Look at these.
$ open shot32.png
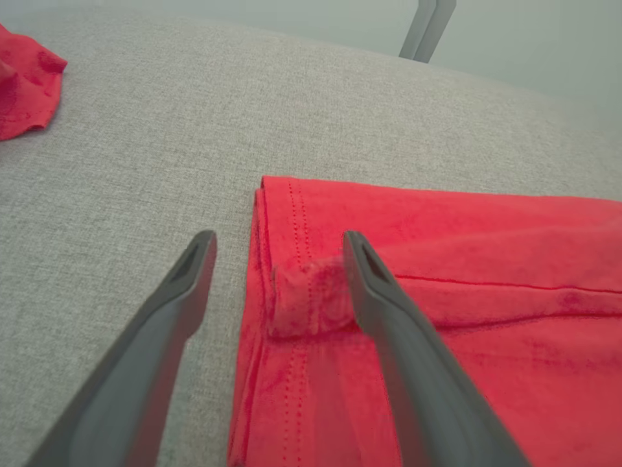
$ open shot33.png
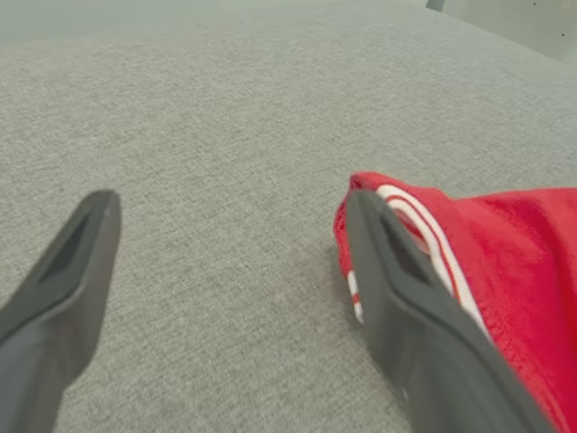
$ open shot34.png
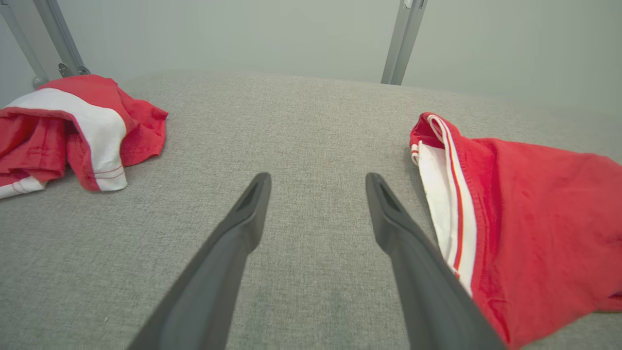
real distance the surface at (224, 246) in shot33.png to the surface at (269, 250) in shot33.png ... 1.8 cm
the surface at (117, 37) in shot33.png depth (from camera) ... 37.8 cm
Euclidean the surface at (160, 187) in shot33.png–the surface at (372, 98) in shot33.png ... 16.8 cm
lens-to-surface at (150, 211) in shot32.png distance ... 14.6 cm
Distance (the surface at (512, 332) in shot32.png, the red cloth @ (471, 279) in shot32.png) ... 3.4 cm
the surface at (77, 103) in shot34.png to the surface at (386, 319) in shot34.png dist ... 30.1 cm
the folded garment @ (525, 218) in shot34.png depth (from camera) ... 16.4 cm
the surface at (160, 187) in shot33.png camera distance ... 23.4 cm
